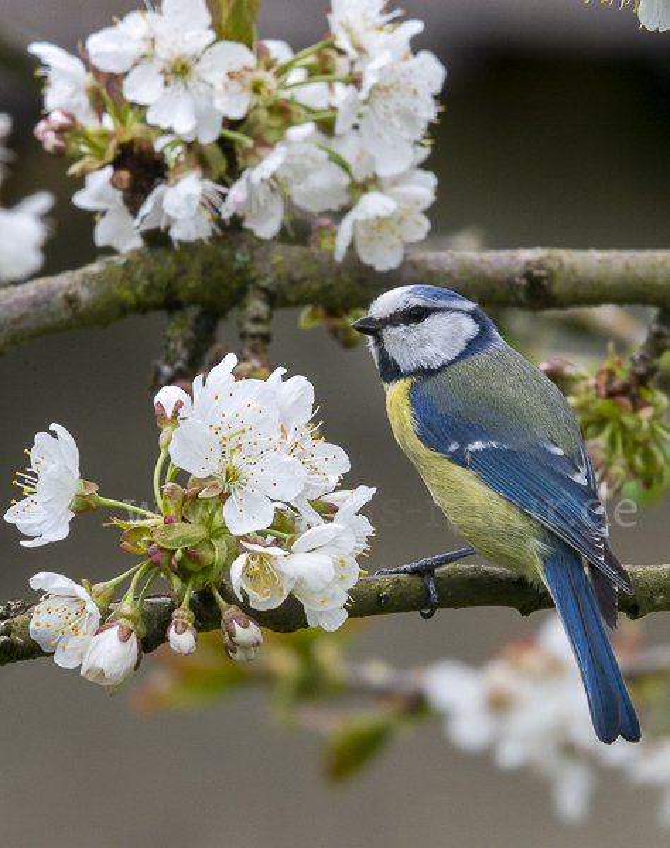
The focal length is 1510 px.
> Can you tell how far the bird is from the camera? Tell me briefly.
Around 31.6 centimetres.
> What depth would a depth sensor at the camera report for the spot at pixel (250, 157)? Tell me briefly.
29.5 centimetres from the camera.
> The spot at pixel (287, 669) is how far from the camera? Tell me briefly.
34.9 centimetres from the camera.
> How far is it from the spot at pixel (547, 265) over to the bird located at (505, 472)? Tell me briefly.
5.0 centimetres or so.
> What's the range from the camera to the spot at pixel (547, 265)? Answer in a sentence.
It's roughly 33.5 centimetres from the lens.
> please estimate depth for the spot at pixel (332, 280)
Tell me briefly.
Maybe 32.6 centimetres.
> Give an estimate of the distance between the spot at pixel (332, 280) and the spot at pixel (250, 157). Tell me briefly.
approx 4.1 centimetres
